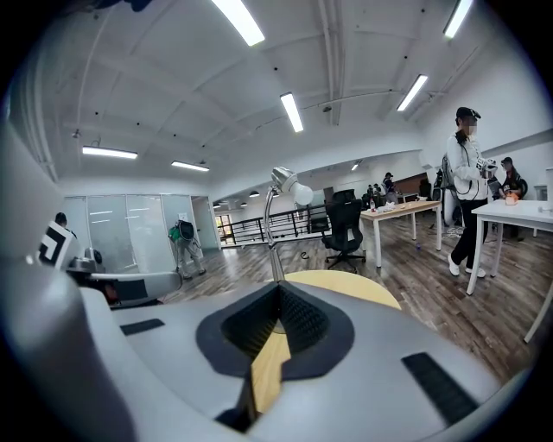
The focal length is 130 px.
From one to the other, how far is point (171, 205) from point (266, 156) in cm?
365.5

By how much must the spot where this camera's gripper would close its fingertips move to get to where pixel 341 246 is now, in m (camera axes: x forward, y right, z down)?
(1.529, 0.875, 0.329)

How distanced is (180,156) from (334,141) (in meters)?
5.129

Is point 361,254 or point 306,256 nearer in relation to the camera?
point 361,254

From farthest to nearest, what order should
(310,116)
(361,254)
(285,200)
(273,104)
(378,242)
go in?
1. (285,200)
2. (310,116)
3. (273,104)
4. (361,254)
5. (378,242)

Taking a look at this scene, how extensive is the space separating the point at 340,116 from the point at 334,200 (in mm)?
3353

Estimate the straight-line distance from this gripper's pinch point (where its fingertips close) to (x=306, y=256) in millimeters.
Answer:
2733

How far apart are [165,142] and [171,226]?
8.572 ft

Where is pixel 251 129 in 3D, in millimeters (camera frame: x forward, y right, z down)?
(3538, -810, -2726)

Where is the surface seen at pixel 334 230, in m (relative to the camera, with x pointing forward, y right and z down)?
(1.704, 0.790, 0.175)

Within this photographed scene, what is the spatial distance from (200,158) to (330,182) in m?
5.459

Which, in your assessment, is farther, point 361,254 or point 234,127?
point 234,127

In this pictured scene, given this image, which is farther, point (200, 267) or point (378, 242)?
point (200, 267)

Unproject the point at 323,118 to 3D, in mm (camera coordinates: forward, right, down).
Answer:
(3210, 1374, -2963)

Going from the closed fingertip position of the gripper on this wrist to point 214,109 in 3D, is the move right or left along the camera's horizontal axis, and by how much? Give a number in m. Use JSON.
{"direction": "left", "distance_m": 1.487}

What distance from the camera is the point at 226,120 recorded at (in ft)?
9.503

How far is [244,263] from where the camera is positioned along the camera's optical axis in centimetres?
299.6

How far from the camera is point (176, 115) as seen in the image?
2.144 metres

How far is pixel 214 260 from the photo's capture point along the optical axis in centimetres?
379.4

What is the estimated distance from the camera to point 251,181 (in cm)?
461.8

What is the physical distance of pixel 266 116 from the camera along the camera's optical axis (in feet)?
9.938

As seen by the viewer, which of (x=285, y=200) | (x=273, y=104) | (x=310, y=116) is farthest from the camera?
(x=285, y=200)

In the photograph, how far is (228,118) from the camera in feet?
9.360

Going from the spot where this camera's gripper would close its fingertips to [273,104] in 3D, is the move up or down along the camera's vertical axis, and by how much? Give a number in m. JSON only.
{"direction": "up", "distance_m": 2.875}

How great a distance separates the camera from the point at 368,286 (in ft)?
1.295

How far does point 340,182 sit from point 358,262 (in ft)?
14.933

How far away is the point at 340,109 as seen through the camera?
262.4 centimetres
